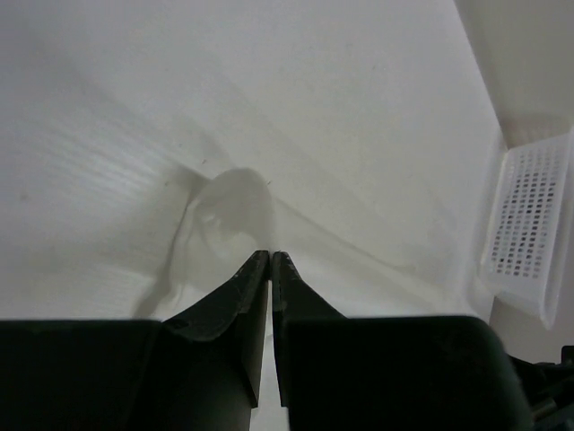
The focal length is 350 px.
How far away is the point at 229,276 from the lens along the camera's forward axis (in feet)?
0.799

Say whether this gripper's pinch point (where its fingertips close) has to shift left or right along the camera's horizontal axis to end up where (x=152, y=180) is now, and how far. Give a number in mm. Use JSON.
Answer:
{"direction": "left", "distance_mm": 66}

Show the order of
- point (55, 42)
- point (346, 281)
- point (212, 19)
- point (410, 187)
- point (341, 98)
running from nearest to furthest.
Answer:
point (55, 42) < point (212, 19) < point (341, 98) < point (346, 281) < point (410, 187)

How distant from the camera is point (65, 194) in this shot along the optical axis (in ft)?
0.535

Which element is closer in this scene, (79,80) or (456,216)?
(79,80)

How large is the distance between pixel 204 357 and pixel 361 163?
310mm

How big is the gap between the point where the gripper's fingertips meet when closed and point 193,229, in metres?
0.083

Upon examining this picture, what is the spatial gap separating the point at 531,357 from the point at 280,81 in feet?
2.619

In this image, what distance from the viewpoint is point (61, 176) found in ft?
0.530

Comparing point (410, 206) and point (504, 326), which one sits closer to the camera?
point (410, 206)

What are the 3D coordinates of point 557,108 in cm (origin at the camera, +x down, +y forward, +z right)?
(-19.7, 60.8, 48.7)

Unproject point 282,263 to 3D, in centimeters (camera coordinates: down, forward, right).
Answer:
(1.5, 12.6, 0.1)

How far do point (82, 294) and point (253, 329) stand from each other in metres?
0.113

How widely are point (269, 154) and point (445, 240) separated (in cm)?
36.4

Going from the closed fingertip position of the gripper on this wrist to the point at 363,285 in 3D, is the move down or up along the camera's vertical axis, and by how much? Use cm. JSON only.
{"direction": "down", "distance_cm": 5.1}

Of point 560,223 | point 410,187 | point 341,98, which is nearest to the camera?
point 341,98

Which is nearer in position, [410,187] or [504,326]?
[410,187]

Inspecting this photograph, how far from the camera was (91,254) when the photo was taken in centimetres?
17.4

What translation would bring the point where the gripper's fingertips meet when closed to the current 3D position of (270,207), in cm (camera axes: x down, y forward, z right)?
(-2.6, 10.9, -0.3)

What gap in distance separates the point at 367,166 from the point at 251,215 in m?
0.149

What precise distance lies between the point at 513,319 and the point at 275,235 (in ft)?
2.428

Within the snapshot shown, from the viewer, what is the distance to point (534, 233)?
0.588m

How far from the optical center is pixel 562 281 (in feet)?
2.393

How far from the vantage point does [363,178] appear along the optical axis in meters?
0.339

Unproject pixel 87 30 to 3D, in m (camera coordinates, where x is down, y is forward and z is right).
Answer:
(-0.089, 0.163, -0.091)

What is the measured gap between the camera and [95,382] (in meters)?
0.031

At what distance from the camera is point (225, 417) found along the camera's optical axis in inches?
2.83
